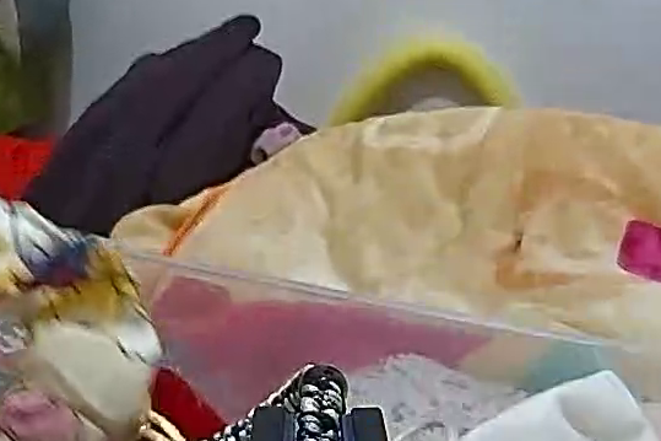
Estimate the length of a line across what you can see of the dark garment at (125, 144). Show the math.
True size ~ 36.4 cm
Edges: (27, 188), (277, 77)
Size in the image = sqrt((277 - 27)**2 + (188 - 77)**2) = 274 px
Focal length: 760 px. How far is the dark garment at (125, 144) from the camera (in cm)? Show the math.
Distance from the camera = focal length * true size / size in the image = 760 * 36.4 / 274 = 101.0 cm
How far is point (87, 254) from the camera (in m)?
0.175
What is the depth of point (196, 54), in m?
1.024
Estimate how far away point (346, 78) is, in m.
1.640
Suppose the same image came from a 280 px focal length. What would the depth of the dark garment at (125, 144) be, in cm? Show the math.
Distance from the camera = focal length * true size / size in the image = 280 * 36.4 / 274 = 37.2 cm
